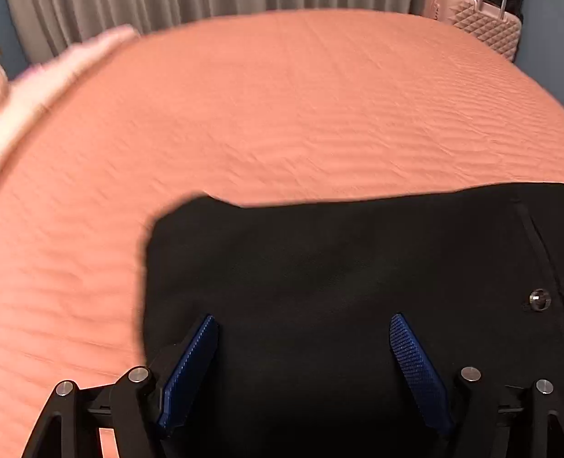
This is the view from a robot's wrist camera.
Say whether the point at <203, 223> sits closer to the lens than the point at <221, 279> does.
No
What's the distance between the point at <110, 47> and the point at <203, 223>? A rough figure will do. Use a full sentence.
Going straight from the point at <110, 47> to the point at <203, 223> covers 0.79 meters.
So how much further back is the point at <415, 47> than the point at <334, 185>, then? A rough figure will do. Use a full sentence.
Relative to the camera, the point at <415, 47> is deeper than the point at <334, 185> by 0.22 meters.
